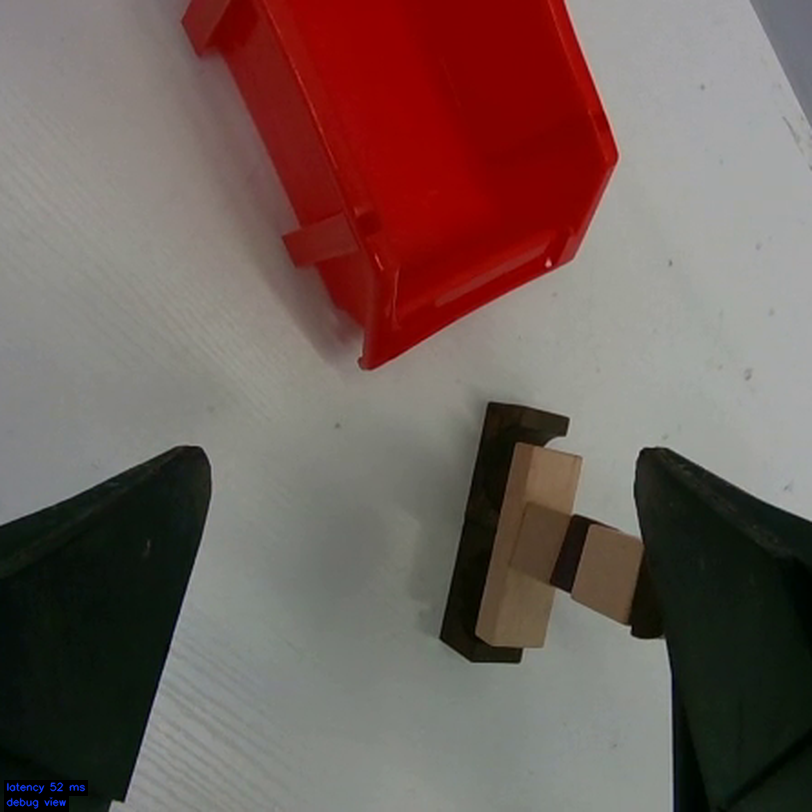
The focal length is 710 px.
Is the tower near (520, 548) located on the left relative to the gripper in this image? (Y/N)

N

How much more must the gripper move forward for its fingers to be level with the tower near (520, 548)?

Depth-wise, along the approach, the tower near (520, 548) lies in front of the fingers by 7.4 cm.

